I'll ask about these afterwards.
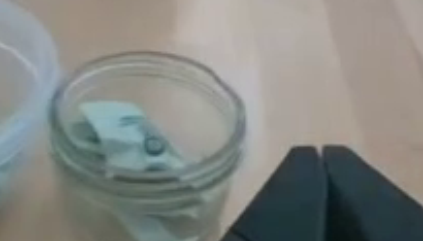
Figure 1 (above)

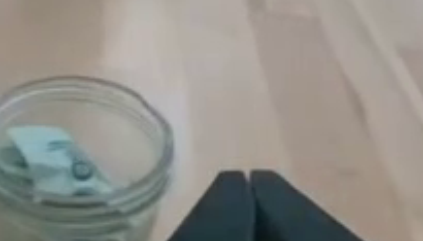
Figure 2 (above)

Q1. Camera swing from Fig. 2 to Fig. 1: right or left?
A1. left

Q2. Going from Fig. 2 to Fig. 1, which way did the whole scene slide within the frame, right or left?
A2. right

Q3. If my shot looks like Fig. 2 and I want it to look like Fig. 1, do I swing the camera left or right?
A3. left

